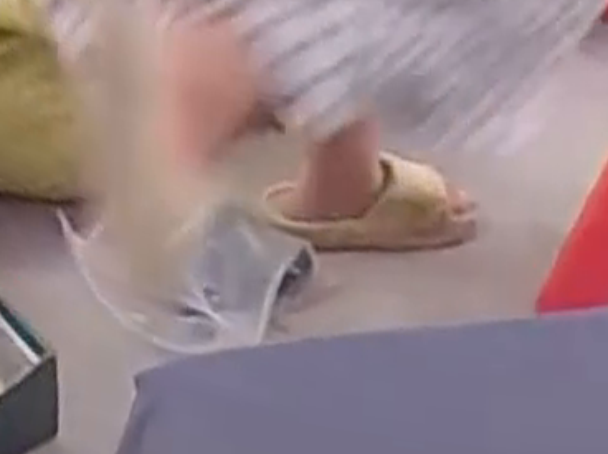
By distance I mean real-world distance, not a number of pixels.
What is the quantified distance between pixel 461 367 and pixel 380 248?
2.738 ft

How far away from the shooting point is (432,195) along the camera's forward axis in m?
1.383

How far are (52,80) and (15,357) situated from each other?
0.320 m

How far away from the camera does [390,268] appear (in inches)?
54.41

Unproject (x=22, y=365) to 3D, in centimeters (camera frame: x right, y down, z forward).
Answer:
(-23.9, 11.8, 108.8)

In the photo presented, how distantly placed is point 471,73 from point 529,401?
1.506 feet

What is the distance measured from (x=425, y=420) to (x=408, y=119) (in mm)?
472

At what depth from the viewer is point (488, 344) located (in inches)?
23.06

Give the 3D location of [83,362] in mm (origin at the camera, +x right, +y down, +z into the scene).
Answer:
(-203, 125, 1186)

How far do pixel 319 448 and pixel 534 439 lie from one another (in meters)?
0.088

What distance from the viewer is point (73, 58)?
1.042 metres

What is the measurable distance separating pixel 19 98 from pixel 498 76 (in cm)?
52.7

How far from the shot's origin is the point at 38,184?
4.225ft

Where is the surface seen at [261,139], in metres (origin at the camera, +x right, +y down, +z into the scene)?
(-0.044, -0.091, 1.353)

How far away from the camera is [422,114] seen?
98.2 cm

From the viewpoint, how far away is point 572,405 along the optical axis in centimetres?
55.8

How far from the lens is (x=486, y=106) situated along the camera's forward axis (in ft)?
3.336

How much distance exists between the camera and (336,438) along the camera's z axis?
0.542 meters
